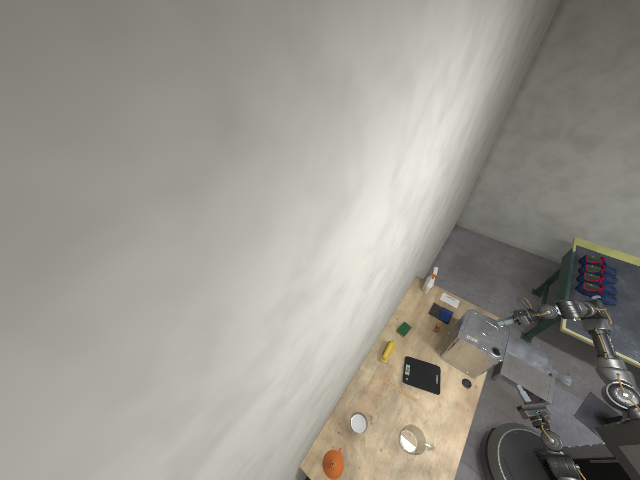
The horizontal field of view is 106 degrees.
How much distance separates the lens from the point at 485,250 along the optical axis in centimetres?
329.9

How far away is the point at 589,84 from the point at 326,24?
316.5 cm

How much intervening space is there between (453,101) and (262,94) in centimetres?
68.9

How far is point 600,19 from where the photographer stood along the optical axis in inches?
72.78

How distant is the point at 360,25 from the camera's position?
0.26 m

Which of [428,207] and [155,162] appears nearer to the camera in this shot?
[155,162]

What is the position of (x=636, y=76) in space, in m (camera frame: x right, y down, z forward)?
(2.494, -1.289, 1.901)

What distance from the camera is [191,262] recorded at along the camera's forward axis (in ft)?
0.71

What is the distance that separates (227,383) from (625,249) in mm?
4079

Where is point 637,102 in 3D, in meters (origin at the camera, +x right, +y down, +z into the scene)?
(2.595, -1.124, 1.972)

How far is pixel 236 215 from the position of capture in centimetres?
23.4

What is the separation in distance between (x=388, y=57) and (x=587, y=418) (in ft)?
10.63

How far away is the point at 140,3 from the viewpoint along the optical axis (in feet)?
0.41

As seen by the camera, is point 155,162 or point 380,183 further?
point 380,183

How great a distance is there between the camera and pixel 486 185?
10.056 feet

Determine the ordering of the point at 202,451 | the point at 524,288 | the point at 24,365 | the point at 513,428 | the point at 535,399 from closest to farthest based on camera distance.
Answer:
the point at 24,365 < the point at 202,451 < the point at 513,428 < the point at 535,399 < the point at 524,288

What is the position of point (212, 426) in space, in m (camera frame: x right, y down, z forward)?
(-0.166, 0.288, 0.372)

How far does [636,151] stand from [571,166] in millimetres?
403

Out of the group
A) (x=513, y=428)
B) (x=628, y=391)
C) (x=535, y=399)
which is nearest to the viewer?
(x=628, y=391)

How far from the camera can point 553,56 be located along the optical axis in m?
2.10

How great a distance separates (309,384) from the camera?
73.9 cm

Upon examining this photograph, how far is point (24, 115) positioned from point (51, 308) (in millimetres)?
111

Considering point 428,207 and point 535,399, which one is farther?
point 535,399
